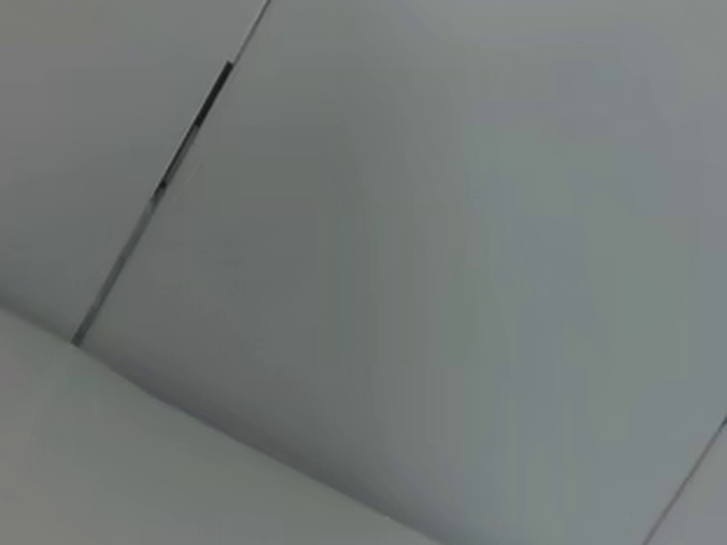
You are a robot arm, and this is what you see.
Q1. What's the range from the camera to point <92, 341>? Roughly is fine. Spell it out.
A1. Eighty-five centimetres

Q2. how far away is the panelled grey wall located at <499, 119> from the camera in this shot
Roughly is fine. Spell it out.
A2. Eighty-five centimetres

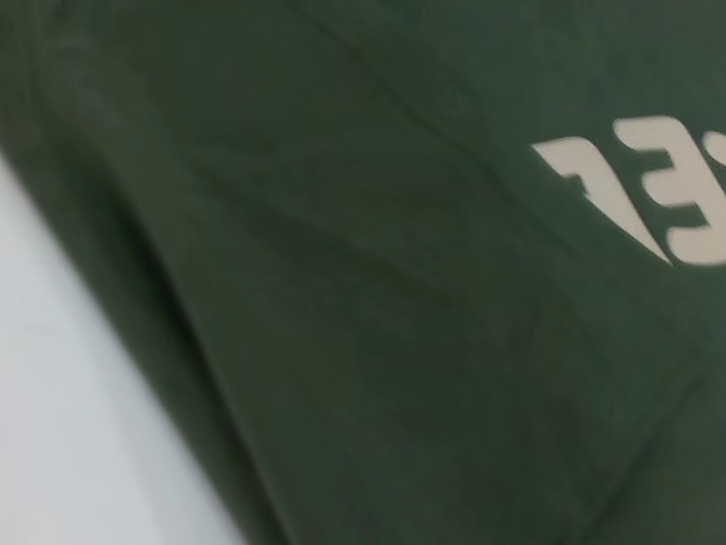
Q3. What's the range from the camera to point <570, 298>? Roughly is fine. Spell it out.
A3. Twenty-six centimetres

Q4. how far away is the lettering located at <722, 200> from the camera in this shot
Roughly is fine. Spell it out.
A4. Thirty-one centimetres

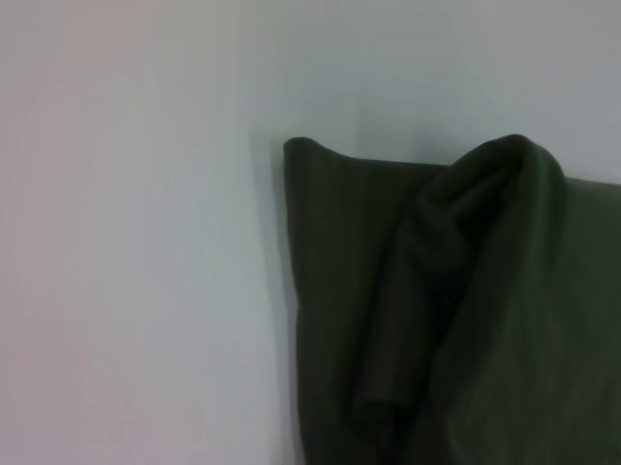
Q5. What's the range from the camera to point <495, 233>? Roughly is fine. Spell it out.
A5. Twenty-two centimetres

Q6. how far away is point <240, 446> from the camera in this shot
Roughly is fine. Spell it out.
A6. Nineteen centimetres

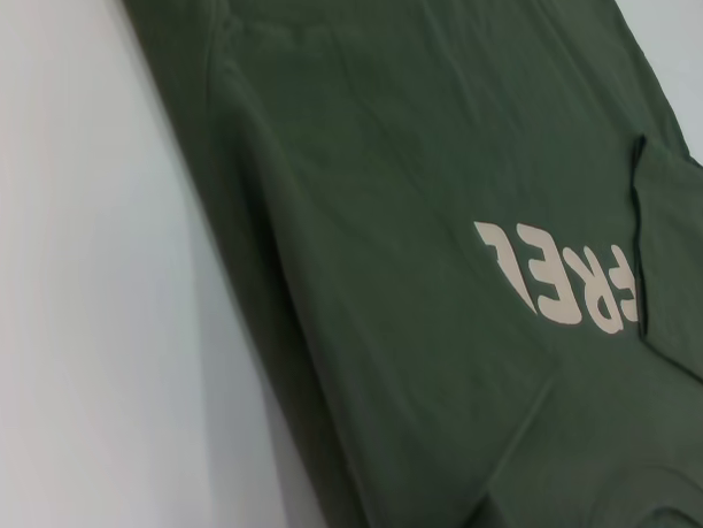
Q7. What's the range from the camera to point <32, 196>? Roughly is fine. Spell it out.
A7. Nineteen centimetres

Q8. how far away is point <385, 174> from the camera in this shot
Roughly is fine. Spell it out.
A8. Thirty centimetres

